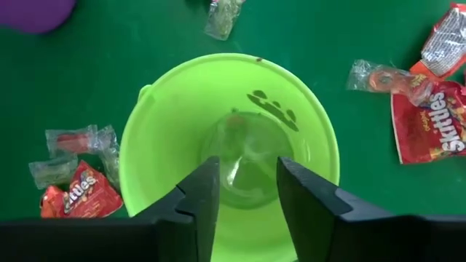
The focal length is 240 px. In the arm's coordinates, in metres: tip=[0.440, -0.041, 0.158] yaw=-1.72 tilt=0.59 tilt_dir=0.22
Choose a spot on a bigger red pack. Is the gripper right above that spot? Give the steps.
Bigger red pack: at (430, 127)
Going straight down, the gripper lands at: (275, 173)
Gap right in the picture ≈ 0.145 m
Gap up in the picture ≈ 0.042 m
Picture right, in the arm's axes = (cos(yaw), sin(yaw)) = (cos(-1.72), sin(-1.72)) = (-0.149, -0.989)
Picture up, in the arm's axes = (-sin(yaw), cos(yaw)) = (0.989, -0.149)
Move = gap right × picture right + gap up × picture up = 0.145 × (-0.149, -0.989) + 0.042 × (0.989, -0.149) = (0.020, -0.150) m
New position = tip + move = (0.440, -0.041) + (0.020, -0.150) = (0.460, -0.191) m
Length of the move = √(0.020² + (-0.150)²) = 0.151 m
Lined up (within 0.02 m)? 0.151 ≥ 0.02, so no
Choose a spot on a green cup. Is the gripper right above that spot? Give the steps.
Green cup: at (148, 152)
Going straight down, the gripper lands at: (275, 173)
Gap right in the picture ≈ -0.095 m
Gap up in the picture ≈ 0.015 m
Picture right, in the arm's axes = (cos(yaw), sin(yaw)) = (cos(-1.72), sin(-1.72)) = (-0.149, -0.989)
Picture up, in the arm's axes = (-sin(yaw), cos(yaw)) = (0.989, -0.149)
Move = gap right × picture right + gap up × picture up = -0.095 × (-0.149, -0.989) + 0.015 × (0.989, -0.149) = (0.029, 0.092) m
New position = tip + move = (0.440, -0.041) + (0.029, 0.092) = (0.469, 0.051) m
Length of the move = √(0.029² + 0.092²) = 0.096 m
Lined up (within 0.02 m)? 0.096 ≥ 0.02, so no
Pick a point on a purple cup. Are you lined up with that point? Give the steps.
Purple cup: at (33, 11)
Going straight down, the gripper lands at: (275, 173)
Gap right in the picture ≈ -0.284 m
Gap up in the picture ≈ 0.194 m
Picture right, in the arm's axes = (cos(yaw), sin(yaw)) = (cos(-1.72), sin(-1.72)) = (-0.149, -0.989)
Picture up, in the arm's axes = (-sin(yaw), cos(yaw)) = (0.989, -0.149)
Move = gap right × picture right + gap up × picture up = -0.284 × (-0.149, -0.989) + 0.194 × (0.989, -0.149) = (0.234, 0.252) m
New position = tip + move = (0.440, -0.041) + (0.234, 0.252) = (0.674, 0.211) m
Length of the move = √(0.234² + 0.252²) = 0.344 m
Lined up (within 0.02 m)? 0.344 ≥ 0.02, so no
